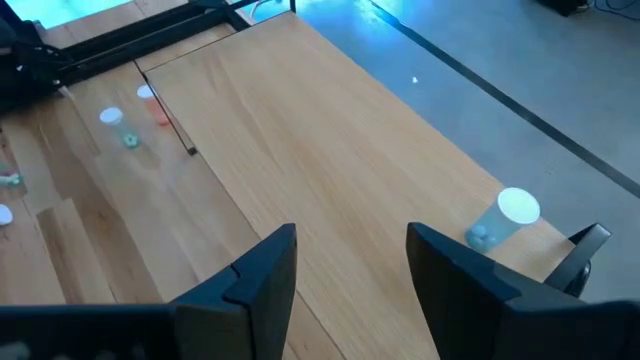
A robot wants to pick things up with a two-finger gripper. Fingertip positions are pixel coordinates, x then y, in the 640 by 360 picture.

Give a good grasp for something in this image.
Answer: [[472, 199], [524, 250]]

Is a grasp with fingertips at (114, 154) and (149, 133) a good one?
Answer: No

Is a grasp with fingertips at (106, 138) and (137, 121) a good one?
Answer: Yes

